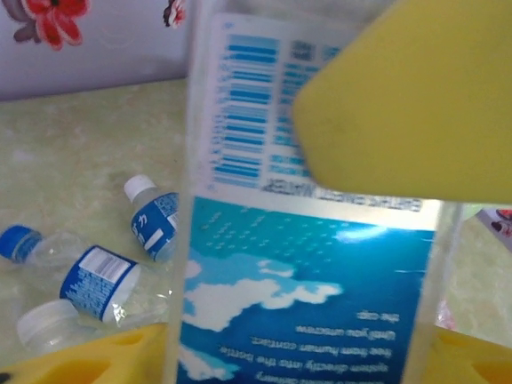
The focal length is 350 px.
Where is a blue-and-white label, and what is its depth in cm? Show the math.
Position in the image: (98, 274)
Edges: (73, 264), (115, 290)
Size in the image = √((115 − 73)² + (290 − 264)²) = 49 px
Actual size ≈ 4.0 cm
Depth = focal length × actual size ÷ size in the image = 350 × 4.0 ÷ 49 = 28.6 cm
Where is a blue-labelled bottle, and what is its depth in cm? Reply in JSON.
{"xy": [155, 219], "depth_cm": 34.0}
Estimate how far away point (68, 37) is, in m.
0.422
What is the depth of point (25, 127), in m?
0.403
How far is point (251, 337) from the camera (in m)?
0.063
